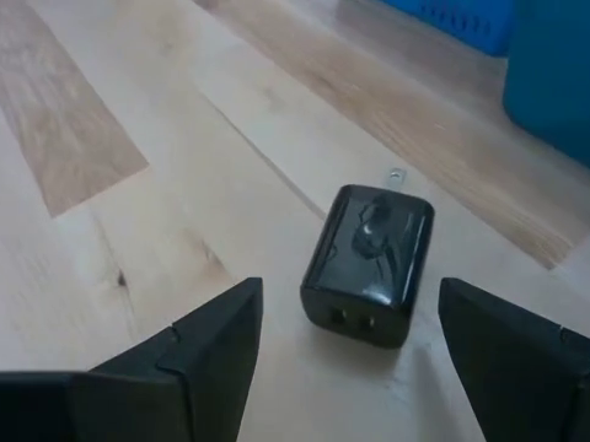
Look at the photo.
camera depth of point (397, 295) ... 10.4 cm
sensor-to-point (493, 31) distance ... 19.3 cm
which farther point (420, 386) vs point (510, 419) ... point (420, 386)
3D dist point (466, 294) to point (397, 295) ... 1.9 cm
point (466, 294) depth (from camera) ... 9.1 cm
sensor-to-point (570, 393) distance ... 5.7 cm
